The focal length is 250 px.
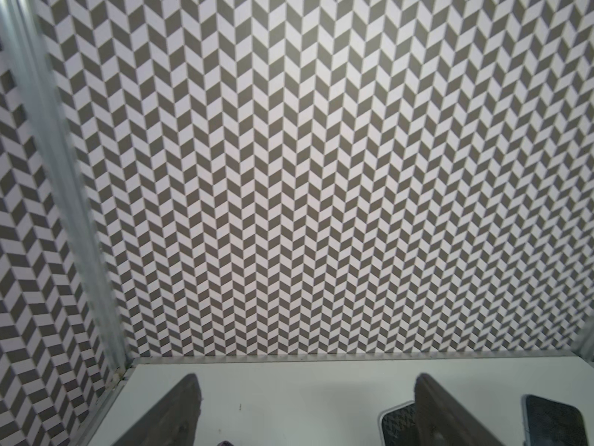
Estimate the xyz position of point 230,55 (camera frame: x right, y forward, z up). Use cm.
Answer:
(-9.9, 39.3, 23.4)

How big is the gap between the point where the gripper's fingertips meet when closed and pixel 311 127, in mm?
404

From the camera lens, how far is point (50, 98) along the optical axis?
37.6 centimetres

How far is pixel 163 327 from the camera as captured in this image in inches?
21.71

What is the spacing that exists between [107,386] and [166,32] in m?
0.63

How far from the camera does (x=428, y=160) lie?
470mm

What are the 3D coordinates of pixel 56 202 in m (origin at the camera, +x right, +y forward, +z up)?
(-0.389, 0.407, 0.029)

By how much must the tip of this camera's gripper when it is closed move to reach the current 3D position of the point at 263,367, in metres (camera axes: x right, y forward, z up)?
(-0.076, 0.461, -0.254)

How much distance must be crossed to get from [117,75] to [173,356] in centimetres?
53.3

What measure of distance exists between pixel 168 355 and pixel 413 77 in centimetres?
73.0

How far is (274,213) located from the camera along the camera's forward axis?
0.48 m

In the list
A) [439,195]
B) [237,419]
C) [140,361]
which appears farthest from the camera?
[140,361]

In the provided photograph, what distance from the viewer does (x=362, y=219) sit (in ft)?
1.64

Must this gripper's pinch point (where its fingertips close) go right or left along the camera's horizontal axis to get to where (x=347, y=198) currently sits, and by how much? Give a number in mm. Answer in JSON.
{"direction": "right", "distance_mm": 99}

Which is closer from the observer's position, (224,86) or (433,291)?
(224,86)

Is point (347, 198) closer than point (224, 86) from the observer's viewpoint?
No

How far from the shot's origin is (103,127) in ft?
1.35

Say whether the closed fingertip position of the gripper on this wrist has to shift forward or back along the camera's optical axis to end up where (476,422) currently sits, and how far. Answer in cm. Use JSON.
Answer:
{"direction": "back", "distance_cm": 2.9}

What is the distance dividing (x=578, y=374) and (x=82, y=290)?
3.642 ft

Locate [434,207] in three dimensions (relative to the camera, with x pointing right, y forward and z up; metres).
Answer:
(0.275, 0.501, 0.028)

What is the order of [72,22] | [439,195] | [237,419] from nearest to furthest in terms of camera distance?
1. [72,22]
2. [237,419]
3. [439,195]

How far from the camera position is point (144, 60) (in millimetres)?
386

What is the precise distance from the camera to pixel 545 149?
47.9cm

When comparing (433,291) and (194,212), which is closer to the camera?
(194,212)

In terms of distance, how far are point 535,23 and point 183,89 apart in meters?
0.56

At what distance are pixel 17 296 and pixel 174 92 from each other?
35.0 cm

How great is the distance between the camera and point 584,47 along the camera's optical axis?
1.407ft
